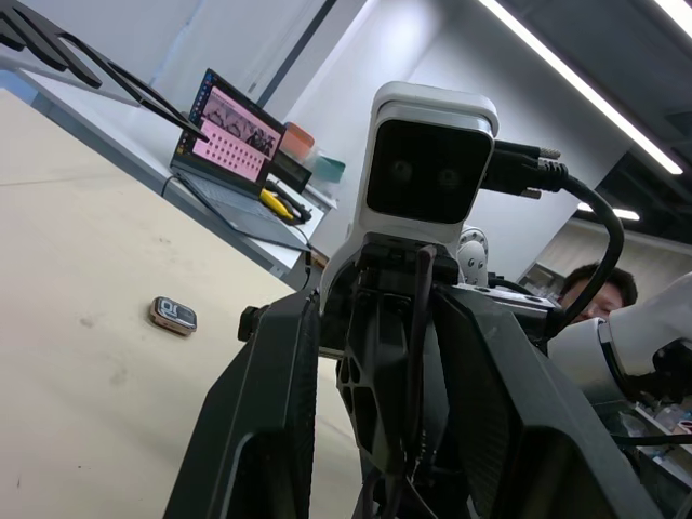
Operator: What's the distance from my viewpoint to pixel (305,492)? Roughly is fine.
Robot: approx. 6 centimetres
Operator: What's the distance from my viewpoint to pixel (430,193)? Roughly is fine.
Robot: approx. 16 centimetres
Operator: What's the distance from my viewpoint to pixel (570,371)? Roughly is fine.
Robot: approx. 30 centimetres
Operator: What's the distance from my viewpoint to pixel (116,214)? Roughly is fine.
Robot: approx. 50 centimetres
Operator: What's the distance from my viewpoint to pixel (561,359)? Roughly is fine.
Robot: approx. 31 centimetres
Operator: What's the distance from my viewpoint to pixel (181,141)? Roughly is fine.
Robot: approx. 93 centimetres
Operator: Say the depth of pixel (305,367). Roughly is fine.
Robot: approx. 7 centimetres
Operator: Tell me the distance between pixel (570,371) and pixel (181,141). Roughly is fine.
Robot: approx. 89 centimetres
